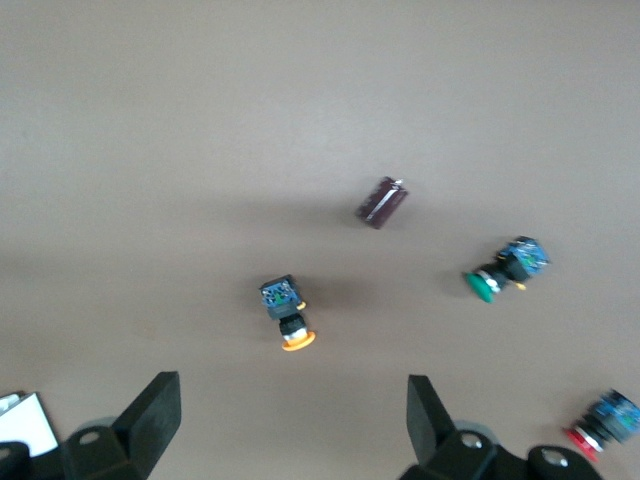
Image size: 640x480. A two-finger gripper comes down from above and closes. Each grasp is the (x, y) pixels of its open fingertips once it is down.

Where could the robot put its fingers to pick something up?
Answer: [[363, 186], [400, 217]]

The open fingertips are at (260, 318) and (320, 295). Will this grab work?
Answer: Yes

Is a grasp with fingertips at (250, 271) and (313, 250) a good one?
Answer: No

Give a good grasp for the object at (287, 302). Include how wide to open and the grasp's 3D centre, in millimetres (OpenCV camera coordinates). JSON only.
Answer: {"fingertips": [[267, 316], [314, 300]], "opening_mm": 58, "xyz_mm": [-37, 77, 444]}

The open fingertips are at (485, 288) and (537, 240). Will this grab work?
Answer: No

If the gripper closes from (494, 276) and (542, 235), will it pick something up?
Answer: No

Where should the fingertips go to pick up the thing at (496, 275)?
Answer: [[488, 247], [520, 291]]

